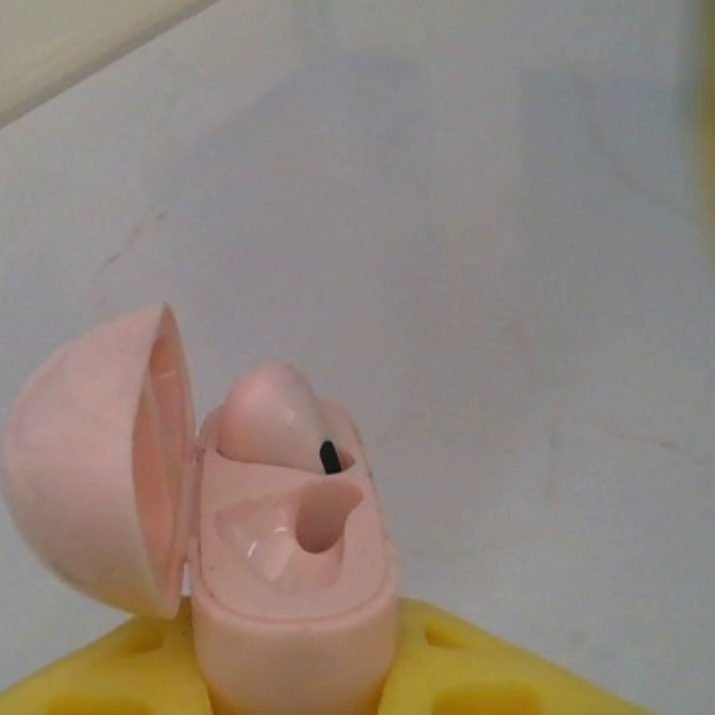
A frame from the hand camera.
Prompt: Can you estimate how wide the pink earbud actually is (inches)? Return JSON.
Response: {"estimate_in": 0.5}

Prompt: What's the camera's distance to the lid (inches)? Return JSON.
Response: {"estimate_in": 2.7}

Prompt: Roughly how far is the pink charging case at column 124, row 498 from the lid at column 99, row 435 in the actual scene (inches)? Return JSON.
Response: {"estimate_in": 0.3}

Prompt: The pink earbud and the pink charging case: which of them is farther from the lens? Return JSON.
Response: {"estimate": "pink earbud"}

